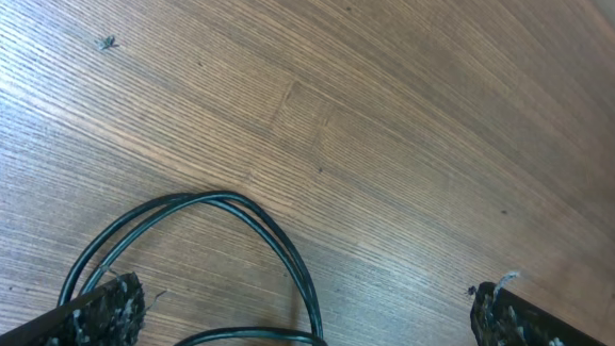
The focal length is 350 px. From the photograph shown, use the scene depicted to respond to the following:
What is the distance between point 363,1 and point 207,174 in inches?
7.33

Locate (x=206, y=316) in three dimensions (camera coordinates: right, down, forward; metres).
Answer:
(-0.068, 0.097, 0.234)

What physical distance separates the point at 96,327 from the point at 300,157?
0.194m

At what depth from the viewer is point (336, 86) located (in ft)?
0.888

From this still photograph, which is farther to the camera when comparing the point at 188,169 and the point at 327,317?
the point at 327,317

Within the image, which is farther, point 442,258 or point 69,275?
point 442,258

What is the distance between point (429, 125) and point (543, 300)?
246 millimetres

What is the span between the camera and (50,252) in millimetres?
200

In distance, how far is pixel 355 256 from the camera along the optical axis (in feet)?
0.914

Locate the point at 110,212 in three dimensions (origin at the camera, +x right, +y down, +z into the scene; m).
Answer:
(-0.120, 0.024, 0.212)

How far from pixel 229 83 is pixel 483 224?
0.269 metres

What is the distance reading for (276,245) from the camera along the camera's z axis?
0.818ft

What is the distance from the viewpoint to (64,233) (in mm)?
202

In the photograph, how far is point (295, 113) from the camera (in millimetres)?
258

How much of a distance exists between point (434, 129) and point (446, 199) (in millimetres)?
65

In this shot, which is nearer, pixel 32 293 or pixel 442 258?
pixel 32 293

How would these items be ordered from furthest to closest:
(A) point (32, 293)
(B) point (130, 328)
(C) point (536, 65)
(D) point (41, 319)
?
(C) point (536, 65)
(A) point (32, 293)
(B) point (130, 328)
(D) point (41, 319)

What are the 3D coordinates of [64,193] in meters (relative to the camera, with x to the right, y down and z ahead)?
(-0.142, 0.012, 0.202)

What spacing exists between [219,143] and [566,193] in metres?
0.387

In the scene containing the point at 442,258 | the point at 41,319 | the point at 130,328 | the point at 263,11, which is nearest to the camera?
the point at 41,319

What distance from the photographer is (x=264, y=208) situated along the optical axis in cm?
24.9

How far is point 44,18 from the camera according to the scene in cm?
19.8

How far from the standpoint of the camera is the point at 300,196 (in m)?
0.260
